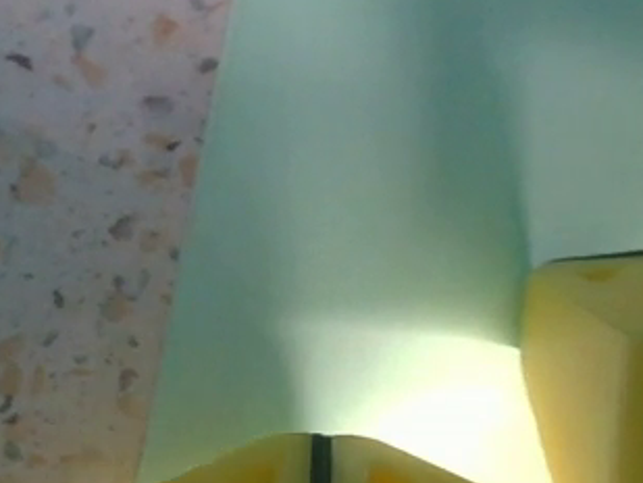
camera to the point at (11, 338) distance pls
Around 8 cm
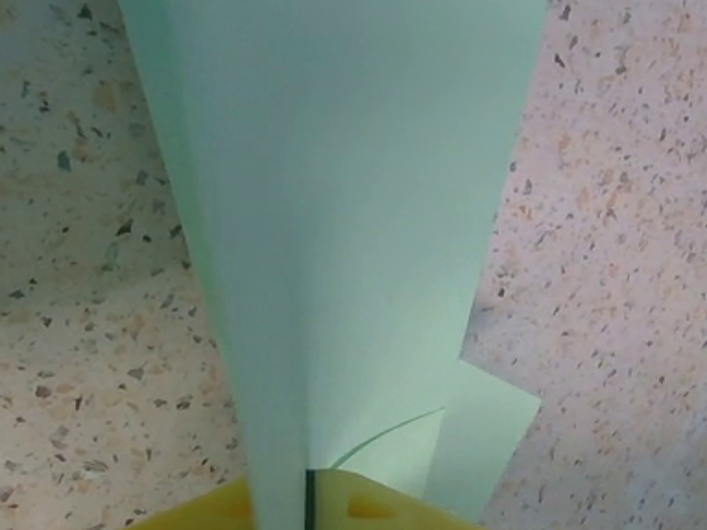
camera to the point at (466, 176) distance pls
Around 15 cm
